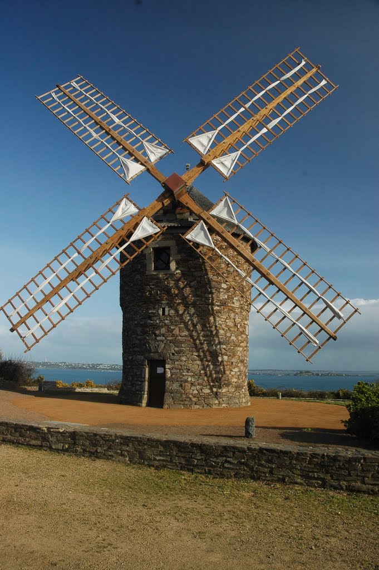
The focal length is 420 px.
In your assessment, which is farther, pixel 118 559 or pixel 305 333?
pixel 305 333

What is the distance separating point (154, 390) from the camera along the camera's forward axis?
1477cm

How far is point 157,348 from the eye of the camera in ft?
47.7

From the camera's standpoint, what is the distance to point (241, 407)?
14883 mm

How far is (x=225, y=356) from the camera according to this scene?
14.7 meters

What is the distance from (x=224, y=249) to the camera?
1480 centimetres

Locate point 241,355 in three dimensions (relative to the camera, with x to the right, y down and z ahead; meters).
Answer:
(1.93, 2.65, 15.49)

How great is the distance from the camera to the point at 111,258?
44.4 ft

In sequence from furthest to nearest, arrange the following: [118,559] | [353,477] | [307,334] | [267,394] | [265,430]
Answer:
[267,394], [307,334], [265,430], [353,477], [118,559]

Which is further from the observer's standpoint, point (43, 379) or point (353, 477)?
point (43, 379)

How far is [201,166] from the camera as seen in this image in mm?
14180

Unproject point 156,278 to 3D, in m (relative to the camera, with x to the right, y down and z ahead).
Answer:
(-1.18, -0.25, 14.93)

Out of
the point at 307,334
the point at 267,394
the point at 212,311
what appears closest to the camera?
the point at 307,334

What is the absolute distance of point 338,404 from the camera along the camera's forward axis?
1755cm

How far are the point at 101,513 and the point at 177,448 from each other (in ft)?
7.26

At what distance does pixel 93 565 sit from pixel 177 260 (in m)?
11.1

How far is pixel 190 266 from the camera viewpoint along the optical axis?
48.5 feet

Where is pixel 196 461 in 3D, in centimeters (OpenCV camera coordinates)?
(13, 326, 768)

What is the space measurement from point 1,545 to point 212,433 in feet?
17.5

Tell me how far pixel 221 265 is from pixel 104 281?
4360mm

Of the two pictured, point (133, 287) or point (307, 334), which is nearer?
point (307, 334)

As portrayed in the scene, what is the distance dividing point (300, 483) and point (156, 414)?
21.5 feet

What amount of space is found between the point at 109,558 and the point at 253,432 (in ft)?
15.6
